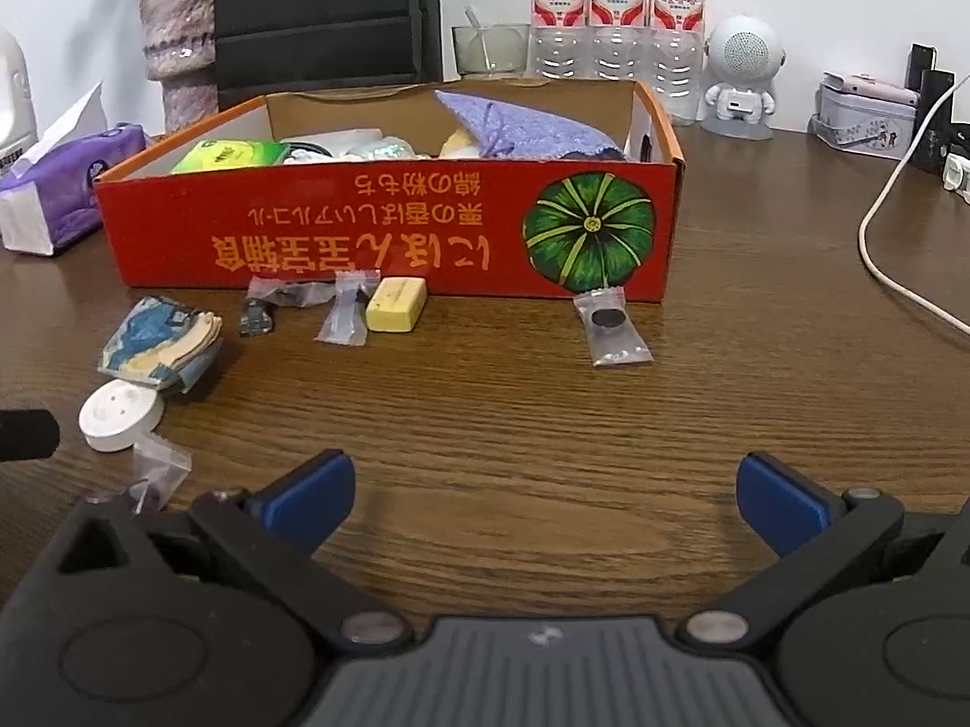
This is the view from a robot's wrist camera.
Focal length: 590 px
To move the red cardboard box @ (x=473, y=226) onto the spot where the yellow block @ (x=398, y=301) is, which way and how far in camera left/right, up/down and forward/back?
0.034m left, 0.034m down, 0.004m back.
Is the yellow block @ (x=398, y=301) narrow enough for the fingers, given they open to 0.01m?
No.
